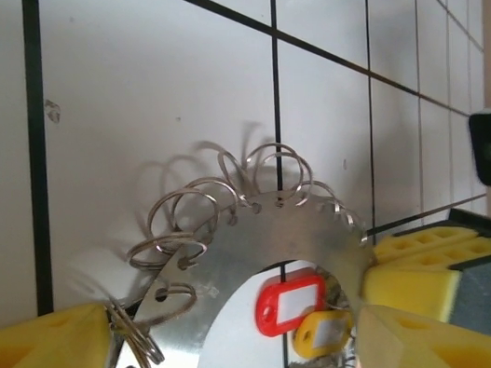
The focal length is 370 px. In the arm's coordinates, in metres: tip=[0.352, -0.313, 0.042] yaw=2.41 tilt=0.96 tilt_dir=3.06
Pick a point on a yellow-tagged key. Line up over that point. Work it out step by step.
Yellow-tagged key: at (322, 333)
Going straight down, the gripper lands at: (164, 302)
Error right in the picture: about 0.094 m
Error up in the picture: about -0.031 m
Picture right, in the arm's axes = (cos(yaw), sin(yaw)) = (cos(2.41), sin(2.41)) = (-0.744, 0.668)
Picture up, in the arm's axes = (-sin(yaw), cos(yaw)) = (-0.668, -0.744)
Move = error right * picture right + error up * picture up = 0.094 * (-0.744, 0.668) + (-0.031) * (-0.668, -0.744) = (-0.049, 0.086) m
Target = tip + move = (0.352, -0.313) + (-0.049, 0.086) = (0.303, -0.227) m
Length of the move = sqrt((-0.049)^2 + 0.086^2) = 0.099 m
Lined up already (within 0.02 m)? 0.099 >= 0.02, so no
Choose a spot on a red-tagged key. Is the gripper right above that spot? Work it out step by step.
Red-tagged key: at (290, 302)
Going straight down, the gripper lands at: (164, 302)
Error right in the picture: about 0.071 m
Error up in the picture: about -0.014 m
Picture right, in the arm's axes = (cos(yaw), sin(yaw)) = (cos(2.41), sin(2.41)) = (-0.744, 0.668)
Picture up, in the arm's axes = (-sin(yaw), cos(yaw)) = (-0.668, -0.744)
Move = error right * picture right + error up * picture up = 0.071 * (-0.744, 0.668) + (-0.014) * (-0.668, -0.744) = (-0.043, 0.058) m
Target = tip + move = (0.352, -0.313) + (-0.043, 0.058) = (0.309, -0.255) m
Length of the move = sqrt((-0.043)^2 + 0.058^2) = 0.072 m
Lined up (within 0.02 m)? 0.072 >= 0.02, so no
